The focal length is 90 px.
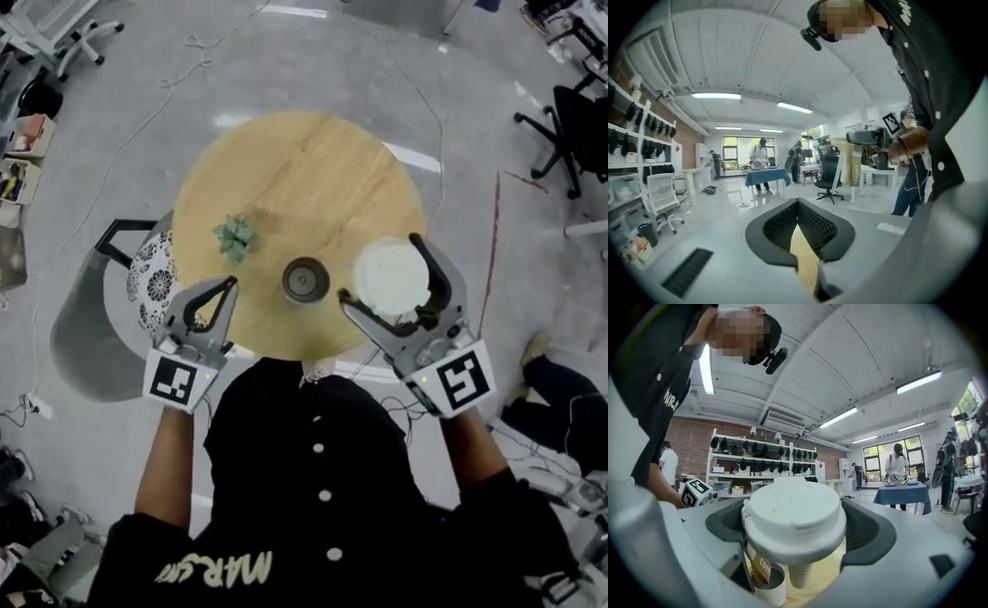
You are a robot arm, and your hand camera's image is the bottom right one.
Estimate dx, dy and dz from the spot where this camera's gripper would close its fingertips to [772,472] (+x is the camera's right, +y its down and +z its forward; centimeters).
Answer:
(-63.8, 40.1, 211.9)

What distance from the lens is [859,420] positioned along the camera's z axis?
2830 millimetres

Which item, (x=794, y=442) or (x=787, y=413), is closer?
(x=787, y=413)

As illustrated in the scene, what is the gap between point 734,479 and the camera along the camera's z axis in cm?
196.5

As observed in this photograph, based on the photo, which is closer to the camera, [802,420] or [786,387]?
[786,387]

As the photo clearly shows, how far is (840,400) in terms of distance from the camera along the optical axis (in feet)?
6.796

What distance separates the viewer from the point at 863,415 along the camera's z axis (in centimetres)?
250.7

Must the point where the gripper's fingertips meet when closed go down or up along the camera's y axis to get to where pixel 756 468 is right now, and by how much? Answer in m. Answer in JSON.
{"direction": "down", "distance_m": 0.295}

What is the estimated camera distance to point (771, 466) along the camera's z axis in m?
2.222

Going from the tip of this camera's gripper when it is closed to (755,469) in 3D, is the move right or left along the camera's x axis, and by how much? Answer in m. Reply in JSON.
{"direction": "left", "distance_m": 1.011}

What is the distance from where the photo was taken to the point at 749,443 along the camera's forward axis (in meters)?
2.049

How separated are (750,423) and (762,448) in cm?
113.8

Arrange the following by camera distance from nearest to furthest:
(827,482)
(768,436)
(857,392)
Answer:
(857,392) → (768,436) → (827,482)

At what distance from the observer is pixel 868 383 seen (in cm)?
139.3

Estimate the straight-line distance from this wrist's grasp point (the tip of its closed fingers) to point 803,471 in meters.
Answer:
2.749

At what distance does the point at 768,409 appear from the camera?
2.371m

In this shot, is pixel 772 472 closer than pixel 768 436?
Yes

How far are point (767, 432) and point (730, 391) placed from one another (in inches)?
66.09

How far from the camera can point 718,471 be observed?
5.756 ft

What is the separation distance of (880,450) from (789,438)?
5031 millimetres

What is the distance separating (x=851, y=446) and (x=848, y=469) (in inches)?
60.66

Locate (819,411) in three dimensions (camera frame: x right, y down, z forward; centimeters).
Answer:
(68.2, -133.7, 258.8)

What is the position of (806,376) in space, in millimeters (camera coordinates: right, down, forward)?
(182, -1564, 1481)

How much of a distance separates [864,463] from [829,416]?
12.957 ft

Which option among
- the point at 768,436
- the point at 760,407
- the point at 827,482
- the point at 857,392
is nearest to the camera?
the point at 857,392

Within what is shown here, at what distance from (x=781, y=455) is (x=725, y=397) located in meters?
2.218

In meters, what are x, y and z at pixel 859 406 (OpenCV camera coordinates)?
(1.658, -1.290, 1.975)
